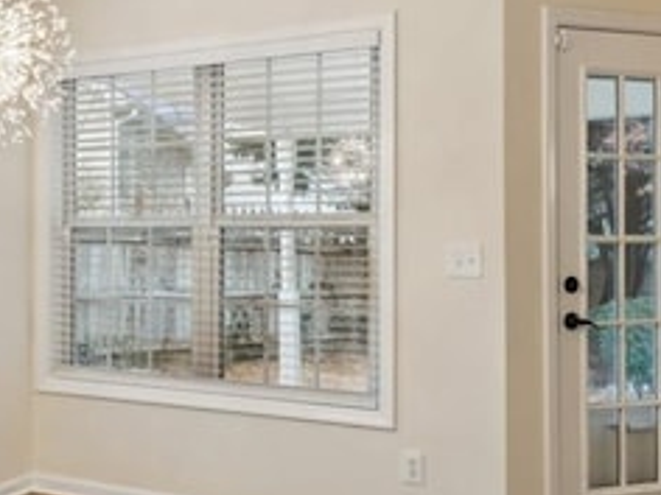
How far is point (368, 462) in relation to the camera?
375 centimetres

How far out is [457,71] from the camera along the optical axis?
368 cm

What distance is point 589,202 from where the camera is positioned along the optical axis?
386 centimetres

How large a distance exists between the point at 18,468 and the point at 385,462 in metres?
1.85

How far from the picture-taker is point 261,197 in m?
3.96

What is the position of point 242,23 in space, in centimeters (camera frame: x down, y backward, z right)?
(-103, -394, -42)

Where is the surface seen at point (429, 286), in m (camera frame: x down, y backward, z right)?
(0.17, -3.72, 0.38)

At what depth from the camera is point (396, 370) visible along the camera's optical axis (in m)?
3.73

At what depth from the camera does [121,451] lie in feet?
13.4

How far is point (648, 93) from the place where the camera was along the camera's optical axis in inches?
157

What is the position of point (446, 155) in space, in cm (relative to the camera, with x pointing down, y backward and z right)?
(-38, -371, 44)

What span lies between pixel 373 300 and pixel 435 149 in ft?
2.26

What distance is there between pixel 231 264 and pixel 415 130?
103cm

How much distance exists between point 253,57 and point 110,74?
0.77 meters

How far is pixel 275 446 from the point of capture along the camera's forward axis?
386cm

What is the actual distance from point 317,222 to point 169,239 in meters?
0.75

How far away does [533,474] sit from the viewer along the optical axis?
3.67 metres

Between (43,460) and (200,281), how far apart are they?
129 cm
